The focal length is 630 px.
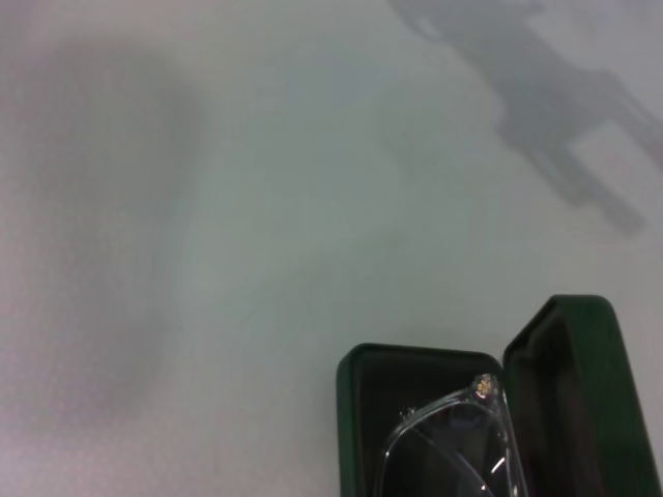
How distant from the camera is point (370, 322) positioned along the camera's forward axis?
0.880ft

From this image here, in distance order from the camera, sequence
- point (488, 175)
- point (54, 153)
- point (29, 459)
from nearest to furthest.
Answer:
point (29, 459) < point (54, 153) < point (488, 175)

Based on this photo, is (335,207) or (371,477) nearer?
(371,477)

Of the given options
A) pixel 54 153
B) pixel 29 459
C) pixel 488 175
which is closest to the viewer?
pixel 29 459

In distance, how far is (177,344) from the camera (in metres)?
0.24

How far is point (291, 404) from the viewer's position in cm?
24.4

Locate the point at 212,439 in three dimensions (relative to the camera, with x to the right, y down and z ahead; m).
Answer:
(-0.046, 0.069, 0.231)

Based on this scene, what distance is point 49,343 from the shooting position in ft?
0.76

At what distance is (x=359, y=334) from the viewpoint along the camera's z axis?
0.867 feet

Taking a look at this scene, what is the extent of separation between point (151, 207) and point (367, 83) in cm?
13.6

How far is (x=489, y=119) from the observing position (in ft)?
1.13

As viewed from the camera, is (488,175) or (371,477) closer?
(371,477)

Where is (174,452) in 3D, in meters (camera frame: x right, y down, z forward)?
(-0.058, 0.072, 0.225)

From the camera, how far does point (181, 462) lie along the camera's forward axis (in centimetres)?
22.4

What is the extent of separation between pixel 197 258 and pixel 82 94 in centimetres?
9.4

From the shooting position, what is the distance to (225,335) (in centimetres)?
24.9

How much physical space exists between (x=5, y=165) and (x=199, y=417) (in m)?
0.13

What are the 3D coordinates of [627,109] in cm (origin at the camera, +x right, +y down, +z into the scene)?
(17.1, -8.3, 37.5)

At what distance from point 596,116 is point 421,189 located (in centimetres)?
13.1

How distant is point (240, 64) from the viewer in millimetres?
316

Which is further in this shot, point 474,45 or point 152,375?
point 474,45

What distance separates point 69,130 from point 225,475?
0.16 m

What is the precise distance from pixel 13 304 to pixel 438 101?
0.747ft
